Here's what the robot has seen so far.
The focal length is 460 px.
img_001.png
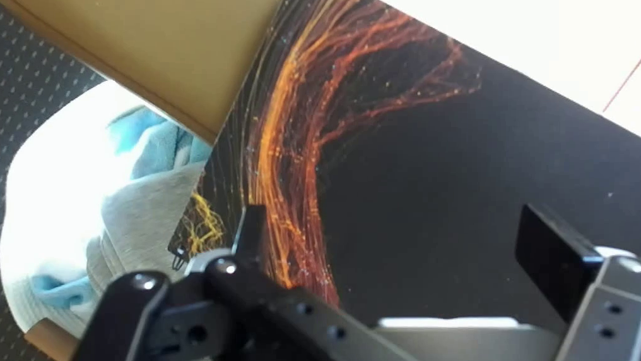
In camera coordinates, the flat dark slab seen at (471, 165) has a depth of 20.5 centimeters.
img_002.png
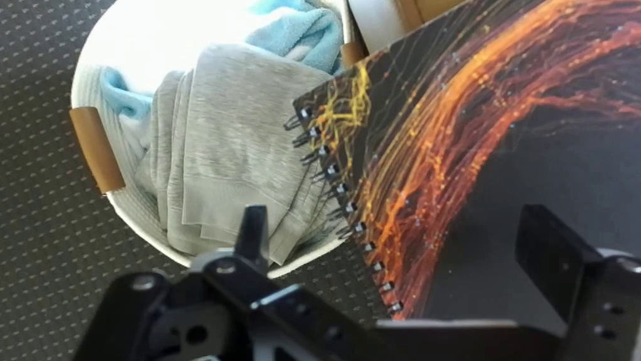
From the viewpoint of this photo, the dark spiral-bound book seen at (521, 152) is 16.9 centimeters away.
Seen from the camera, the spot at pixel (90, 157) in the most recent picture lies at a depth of 59.2 centimeters.
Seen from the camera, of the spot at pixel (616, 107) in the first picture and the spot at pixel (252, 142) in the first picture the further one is the spot at pixel (616, 107) in the first picture.
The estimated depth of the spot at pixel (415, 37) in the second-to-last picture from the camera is 20.2 centimeters.
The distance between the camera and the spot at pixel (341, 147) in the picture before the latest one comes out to 20.7 centimeters.
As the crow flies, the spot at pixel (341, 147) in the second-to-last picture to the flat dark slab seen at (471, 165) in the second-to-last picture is 5.7 centimeters.
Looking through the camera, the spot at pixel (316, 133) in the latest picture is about 18.8 centimeters away.
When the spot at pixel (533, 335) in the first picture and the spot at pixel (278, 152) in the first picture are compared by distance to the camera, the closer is the spot at pixel (533, 335) in the first picture.
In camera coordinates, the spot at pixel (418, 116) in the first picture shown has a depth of 20.5 centimeters.
